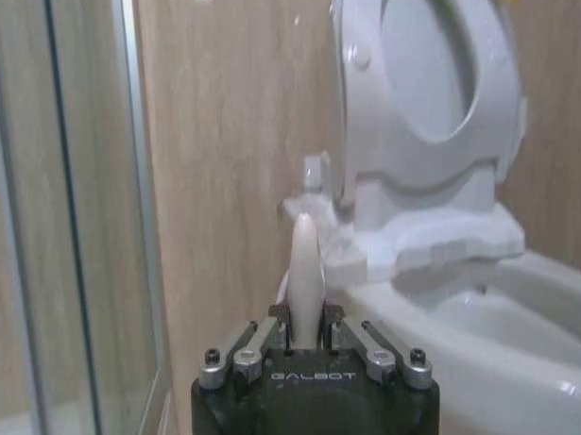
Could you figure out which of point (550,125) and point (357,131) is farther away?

Point (550,125).

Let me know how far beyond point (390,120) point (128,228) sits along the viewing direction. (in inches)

About 5.0 in.

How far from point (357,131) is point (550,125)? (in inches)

About 25.9 in.

